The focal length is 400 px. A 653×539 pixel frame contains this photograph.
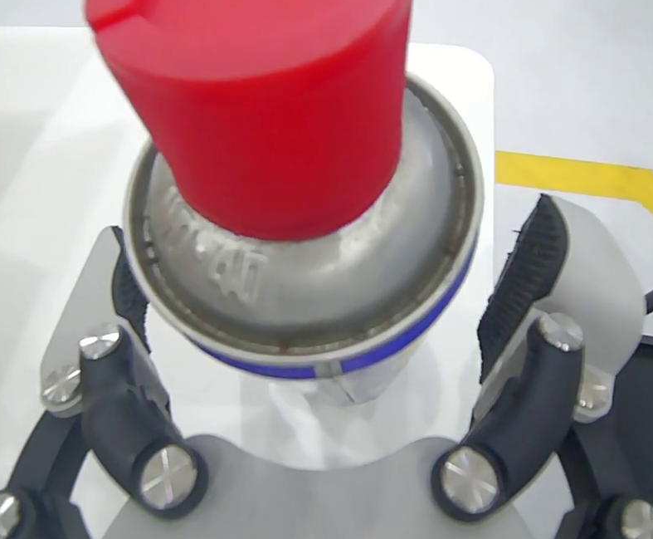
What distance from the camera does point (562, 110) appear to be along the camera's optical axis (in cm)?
100.5

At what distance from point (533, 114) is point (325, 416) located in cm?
110.6

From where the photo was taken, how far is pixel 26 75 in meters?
0.315

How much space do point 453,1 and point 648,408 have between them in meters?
1.293

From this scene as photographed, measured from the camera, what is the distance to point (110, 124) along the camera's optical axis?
280 mm

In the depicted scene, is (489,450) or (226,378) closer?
(489,450)

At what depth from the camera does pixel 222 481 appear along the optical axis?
0.062 metres

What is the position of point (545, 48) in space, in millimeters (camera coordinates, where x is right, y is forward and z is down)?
(674, 1095, -672)

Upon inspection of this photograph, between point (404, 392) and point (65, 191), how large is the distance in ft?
0.821

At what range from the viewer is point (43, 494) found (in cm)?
7.2

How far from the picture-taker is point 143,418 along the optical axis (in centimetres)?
7.2

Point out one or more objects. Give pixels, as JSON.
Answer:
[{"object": "can", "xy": [281, 114]}]

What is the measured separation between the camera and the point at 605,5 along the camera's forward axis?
113.5 centimetres

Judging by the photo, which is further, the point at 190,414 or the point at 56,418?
the point at 190,414

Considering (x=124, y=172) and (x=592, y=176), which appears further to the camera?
(x=592, y=176)

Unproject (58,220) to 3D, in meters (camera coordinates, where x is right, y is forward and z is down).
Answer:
(-0.177, 0.255, -0.031)

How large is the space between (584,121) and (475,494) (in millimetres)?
1222

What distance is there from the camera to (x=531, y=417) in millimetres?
68
